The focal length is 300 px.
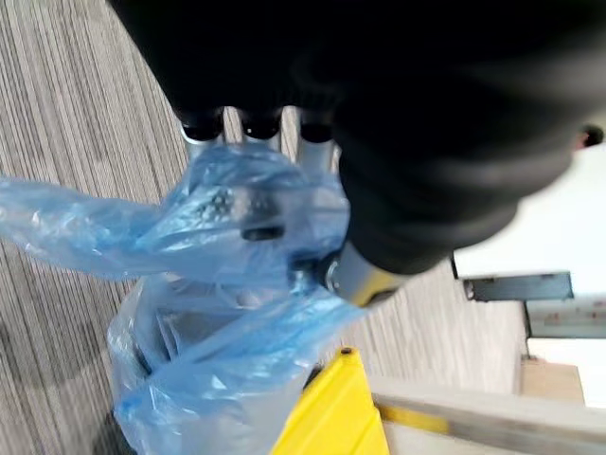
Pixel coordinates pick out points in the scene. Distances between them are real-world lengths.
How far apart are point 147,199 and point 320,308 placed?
60.3 centimetres

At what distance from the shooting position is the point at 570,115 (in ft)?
0.130

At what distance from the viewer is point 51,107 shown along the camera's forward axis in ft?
1.644

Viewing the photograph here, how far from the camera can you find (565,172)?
0.160ft

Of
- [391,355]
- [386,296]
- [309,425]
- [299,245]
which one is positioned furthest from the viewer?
[391,355]

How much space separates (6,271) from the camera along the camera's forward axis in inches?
17.38

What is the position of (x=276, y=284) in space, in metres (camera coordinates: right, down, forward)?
(-0.013, 0.016, 0.119)

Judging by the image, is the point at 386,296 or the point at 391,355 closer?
the point at 386,296

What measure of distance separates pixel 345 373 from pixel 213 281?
0.373 m

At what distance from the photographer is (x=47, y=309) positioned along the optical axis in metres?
0.474

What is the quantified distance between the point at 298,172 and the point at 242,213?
29mm

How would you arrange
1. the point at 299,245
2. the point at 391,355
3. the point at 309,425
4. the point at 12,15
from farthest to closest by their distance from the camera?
the point at 391,355 → the point at 12,15 → the point at 309,425 → the point at 299,245

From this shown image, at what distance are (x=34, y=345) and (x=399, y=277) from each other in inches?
23.94

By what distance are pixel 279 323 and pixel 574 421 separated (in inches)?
19.22

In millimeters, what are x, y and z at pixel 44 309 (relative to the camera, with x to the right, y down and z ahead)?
(-422, 103, 471)

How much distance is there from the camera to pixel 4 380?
0.427 metres

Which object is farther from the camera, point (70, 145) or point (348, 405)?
point (70, 145)

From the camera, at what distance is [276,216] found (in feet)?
0.368

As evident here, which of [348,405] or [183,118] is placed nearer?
[183,118]

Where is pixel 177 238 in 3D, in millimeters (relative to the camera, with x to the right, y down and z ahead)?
(-49, -2, 109)

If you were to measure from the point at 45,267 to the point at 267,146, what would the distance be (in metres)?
0.544

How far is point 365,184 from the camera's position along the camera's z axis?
0.174ft

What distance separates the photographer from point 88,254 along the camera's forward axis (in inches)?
4.37
